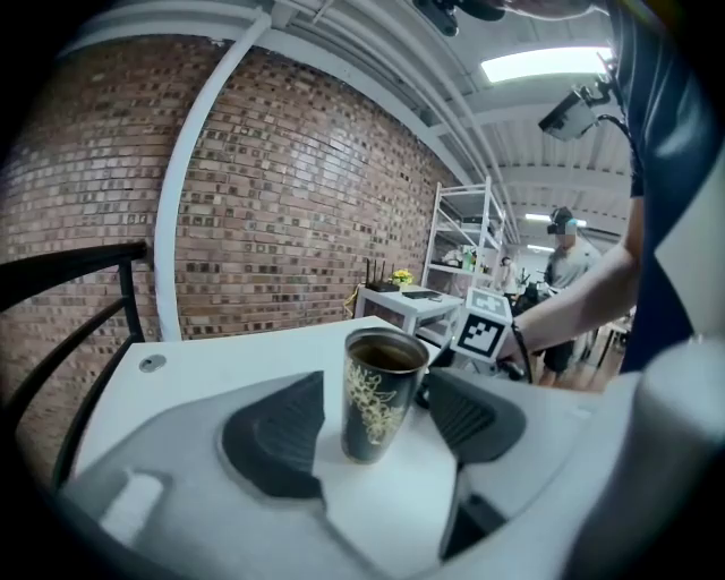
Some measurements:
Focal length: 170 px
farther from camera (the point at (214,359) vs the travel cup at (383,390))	the point at (214,359)
